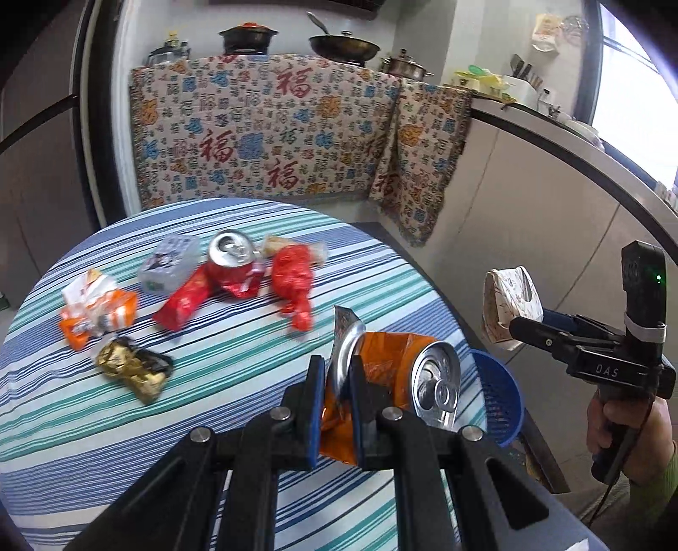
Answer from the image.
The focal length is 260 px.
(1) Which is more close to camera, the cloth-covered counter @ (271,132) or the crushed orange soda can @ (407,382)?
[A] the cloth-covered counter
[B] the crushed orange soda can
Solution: B
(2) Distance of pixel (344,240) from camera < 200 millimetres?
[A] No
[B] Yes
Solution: A
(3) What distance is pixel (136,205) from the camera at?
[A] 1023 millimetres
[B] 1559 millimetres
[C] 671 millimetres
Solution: C
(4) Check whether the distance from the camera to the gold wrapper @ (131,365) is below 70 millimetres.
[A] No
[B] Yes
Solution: A
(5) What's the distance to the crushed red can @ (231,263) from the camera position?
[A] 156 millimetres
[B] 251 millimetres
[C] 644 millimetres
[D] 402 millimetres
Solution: B
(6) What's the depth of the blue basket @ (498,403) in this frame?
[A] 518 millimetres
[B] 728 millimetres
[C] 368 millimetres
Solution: A
